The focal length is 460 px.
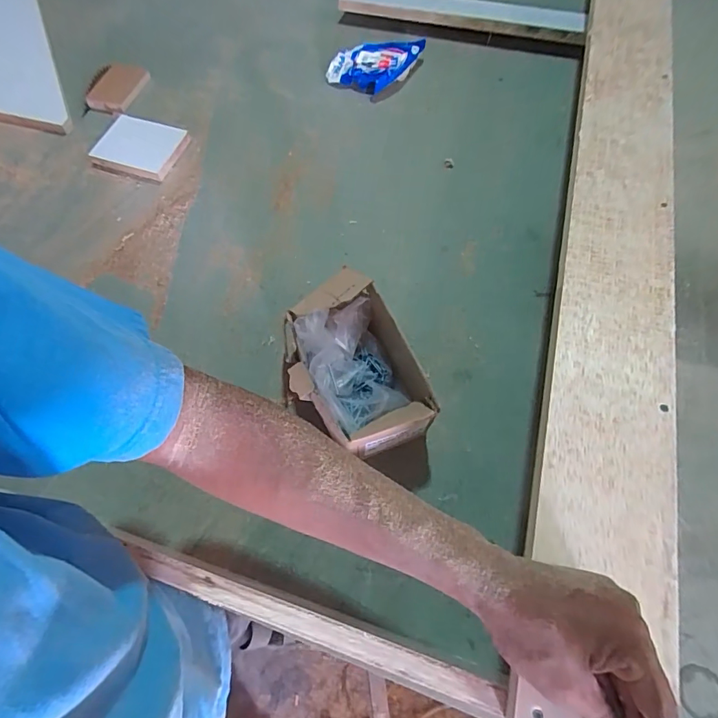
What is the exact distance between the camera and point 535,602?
297 mm

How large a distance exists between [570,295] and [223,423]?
1.183 feet

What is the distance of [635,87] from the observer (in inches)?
24.47

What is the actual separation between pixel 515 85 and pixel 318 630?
3.118 ft

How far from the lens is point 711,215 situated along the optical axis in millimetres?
679

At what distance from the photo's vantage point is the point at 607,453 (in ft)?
1.321

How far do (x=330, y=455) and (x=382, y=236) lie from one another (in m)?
0.410

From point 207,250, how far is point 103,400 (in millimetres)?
464

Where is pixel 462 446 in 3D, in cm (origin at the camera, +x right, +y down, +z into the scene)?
(11.2, 9.6, 52.6)

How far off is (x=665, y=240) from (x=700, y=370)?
0.174 meters

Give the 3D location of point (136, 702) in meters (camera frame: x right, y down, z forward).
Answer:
(-0.131, 0.199, 0.262)

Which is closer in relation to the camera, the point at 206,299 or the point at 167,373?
the point at 167,373

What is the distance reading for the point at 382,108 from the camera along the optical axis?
32.22 inches

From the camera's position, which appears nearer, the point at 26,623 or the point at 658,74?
the point at 26,623

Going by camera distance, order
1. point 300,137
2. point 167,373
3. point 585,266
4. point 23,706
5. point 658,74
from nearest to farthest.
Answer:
point 23,706 → point 167,373 → point 585,266 → point 658,74 → point 300,137

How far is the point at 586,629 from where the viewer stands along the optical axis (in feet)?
0.951

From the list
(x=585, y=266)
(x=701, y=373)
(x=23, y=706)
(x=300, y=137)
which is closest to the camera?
(x=23, y=706)

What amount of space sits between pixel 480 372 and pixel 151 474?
15.66 inches

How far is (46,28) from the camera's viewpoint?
110.4 cm

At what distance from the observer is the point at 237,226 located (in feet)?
2.240

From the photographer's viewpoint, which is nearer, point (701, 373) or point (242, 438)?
point (242, 438)

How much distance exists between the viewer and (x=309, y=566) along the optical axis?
468mm

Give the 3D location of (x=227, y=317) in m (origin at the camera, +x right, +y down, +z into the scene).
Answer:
(-0.175, -0.055, 0.584)
